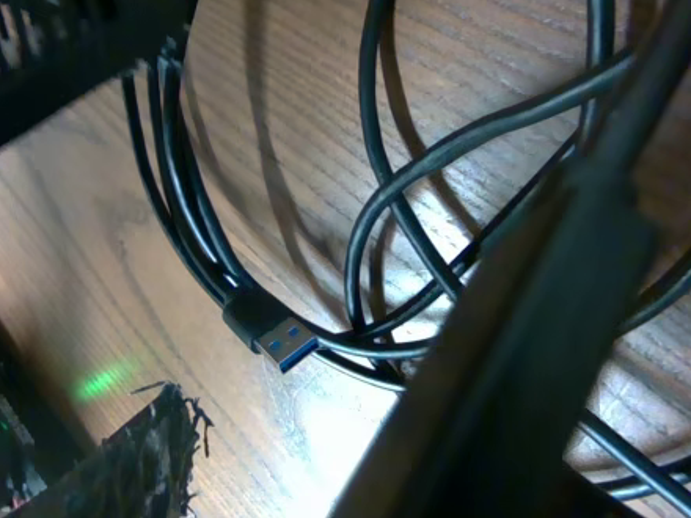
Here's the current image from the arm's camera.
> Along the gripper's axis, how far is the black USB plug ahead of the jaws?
Around 1.8 in.
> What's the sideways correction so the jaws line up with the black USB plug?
Left 0.4 in.
